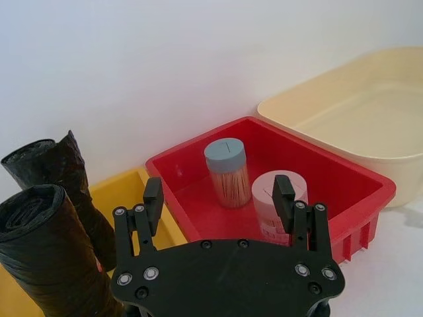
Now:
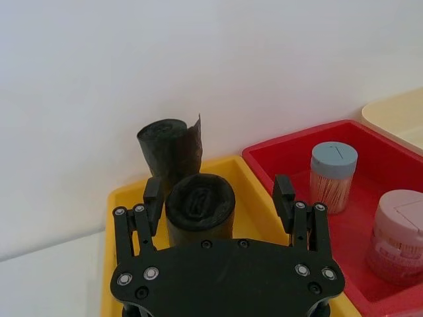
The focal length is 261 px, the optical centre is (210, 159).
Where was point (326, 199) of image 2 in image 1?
[226, 193]
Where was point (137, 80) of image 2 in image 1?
[9, 105]
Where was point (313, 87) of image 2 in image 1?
[207, 91]
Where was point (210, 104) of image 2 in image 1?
[101, 119]
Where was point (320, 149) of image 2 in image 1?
[212, 147]
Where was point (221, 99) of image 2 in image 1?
[112, 114]
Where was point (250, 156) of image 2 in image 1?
[153, 166]
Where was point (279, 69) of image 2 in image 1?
[166, 77]
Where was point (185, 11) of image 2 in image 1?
[47, 31]
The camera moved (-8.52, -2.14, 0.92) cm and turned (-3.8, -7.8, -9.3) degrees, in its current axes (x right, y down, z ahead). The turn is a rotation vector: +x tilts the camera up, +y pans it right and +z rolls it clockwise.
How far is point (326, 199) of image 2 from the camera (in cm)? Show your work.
Same point in image 1: (226, 193)
Lens distortion: small
Without the rotation = (226, 193) rotated by (3.8, 7.8, 9.3) degrees = (257, 181)
Disparity in x = 257 - 326 = -69 px
Pixels from centre = 257 - 210 = 47 px
Depth = (focal length × move right - pixels from centre × move ahead) / disparity = (261 × (-8.52) - 47 × 0.92) / (-69) = (-2223.72 - 43.24) / (-69) = -2266.96 / (-69) = 32.9 cm
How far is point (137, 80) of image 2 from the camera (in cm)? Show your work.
Same point in image 1: (9, 105)
Lens distortion: small
Without the rotation = (9, 105) rotated by (3.8, 7.8, 9.3) degrees = (69, 65)
Disparity in x = 69 - 137 = -68 px
Pixels from centre = 69 - 210 = -141 px
Depth = (focal length × move right - pixels from centre × move ahead) / disparity = (261 × (-8.52) - (-141) × 0.92) / (-68) = (-2223.72 - (-129.72)) / (-68) = -2094 / (-68) = 30.8 cm
